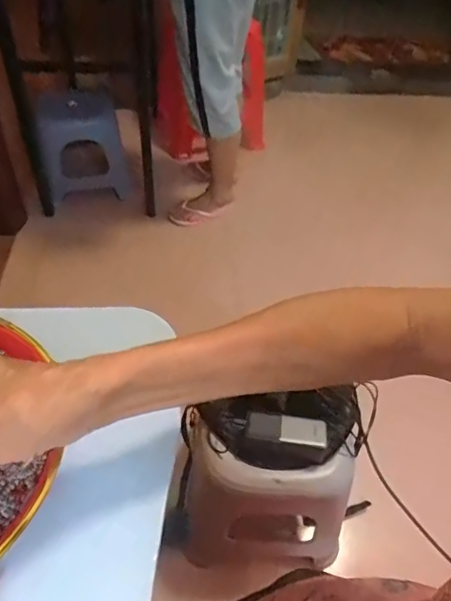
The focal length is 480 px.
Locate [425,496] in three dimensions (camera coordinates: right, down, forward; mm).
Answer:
(532, 523, 1268)

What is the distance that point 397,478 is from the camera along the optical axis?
128.2 centimetres

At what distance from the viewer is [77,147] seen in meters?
1.68

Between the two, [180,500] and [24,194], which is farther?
[24,194]

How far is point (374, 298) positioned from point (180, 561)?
33.58 inches

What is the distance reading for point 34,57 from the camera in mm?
1544

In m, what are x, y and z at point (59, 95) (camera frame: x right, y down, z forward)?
(-0.578, -0.716, 1.660)

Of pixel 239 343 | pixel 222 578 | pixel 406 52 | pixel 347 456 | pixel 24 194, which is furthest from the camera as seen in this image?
pixel 406 52

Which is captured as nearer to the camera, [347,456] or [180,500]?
[347,456]

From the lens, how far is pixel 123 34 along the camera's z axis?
161.3 centimetres

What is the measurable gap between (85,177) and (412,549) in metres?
1.51

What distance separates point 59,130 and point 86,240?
0.42 metres

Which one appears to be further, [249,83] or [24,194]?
[249,83]

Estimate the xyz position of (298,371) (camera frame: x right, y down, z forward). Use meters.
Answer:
(0.047, 0.046, 0.305)

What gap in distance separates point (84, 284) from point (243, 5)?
3.820ft

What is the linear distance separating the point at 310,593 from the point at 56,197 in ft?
5.31

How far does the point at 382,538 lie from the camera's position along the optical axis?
3.294 feet

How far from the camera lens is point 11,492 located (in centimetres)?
31.3

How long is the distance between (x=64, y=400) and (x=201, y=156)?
6.406ft

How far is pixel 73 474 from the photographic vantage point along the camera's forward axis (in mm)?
334

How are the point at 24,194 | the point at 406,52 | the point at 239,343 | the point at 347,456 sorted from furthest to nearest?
the point at 406,52 → the point at 24,194 → the point at 347,456 → the point at 239,343

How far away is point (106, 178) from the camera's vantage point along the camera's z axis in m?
1.76

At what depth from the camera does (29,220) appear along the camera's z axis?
1740 millimetres
